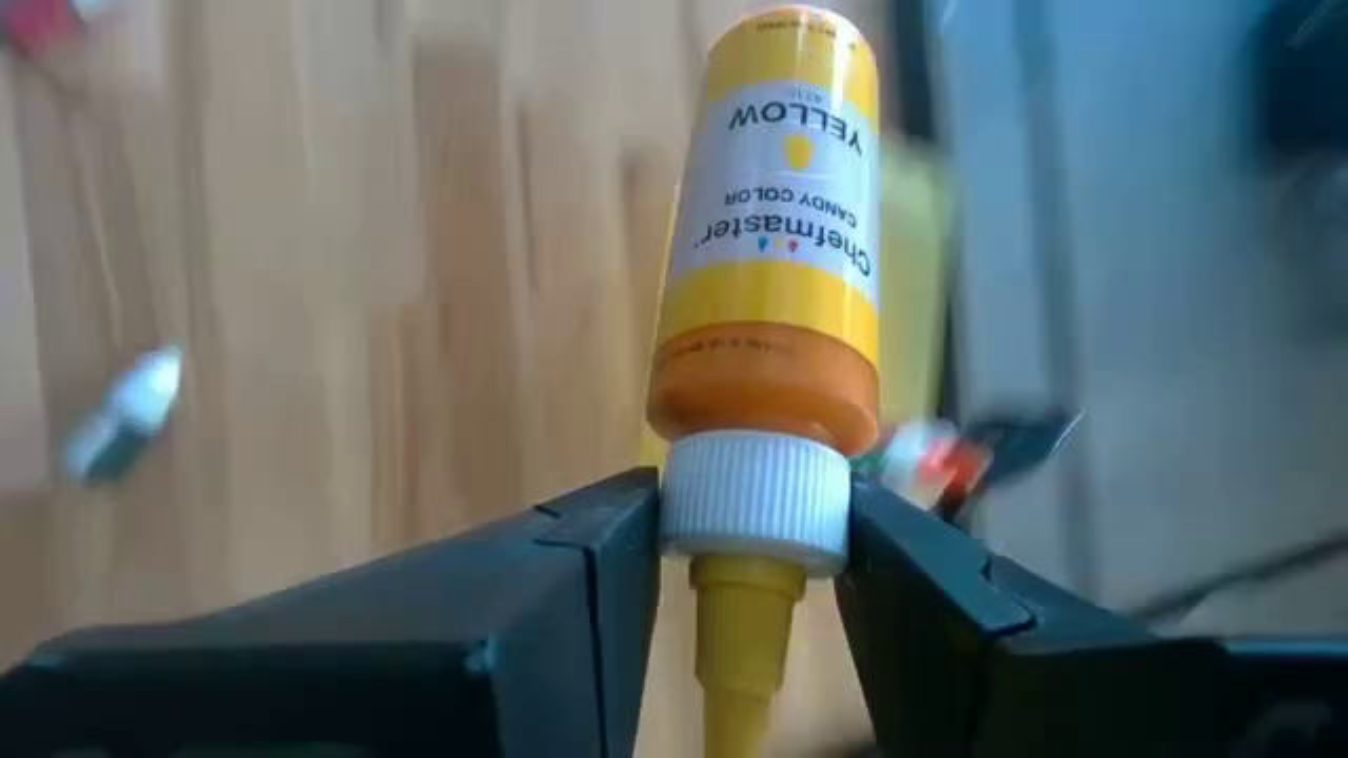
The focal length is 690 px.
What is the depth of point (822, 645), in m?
0.37
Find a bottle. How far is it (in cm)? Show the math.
Location: (765, 377)
Opposite edges: (651, 382), (877, 382)
Apparent size = 877 - 651 = 226 px
Actual size: about 3.2 cm
Depth = focal length * actual size / apparent size = 690 * 3.2 / 226 = 9.8 cm
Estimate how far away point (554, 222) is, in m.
0.32
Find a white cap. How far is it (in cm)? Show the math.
Location: (755, 497)
Opposite edges: (665, 482), (848, 513)
Apparent size = sqrt((848 - 665)^2 + (513 - 482)^2) = 186 px
Actual size: about 2.5 cm
Depth = focal length * actual size / apparent size = 690 * 2.5 / 186 = 9.3 cm
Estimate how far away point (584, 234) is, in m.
0.32
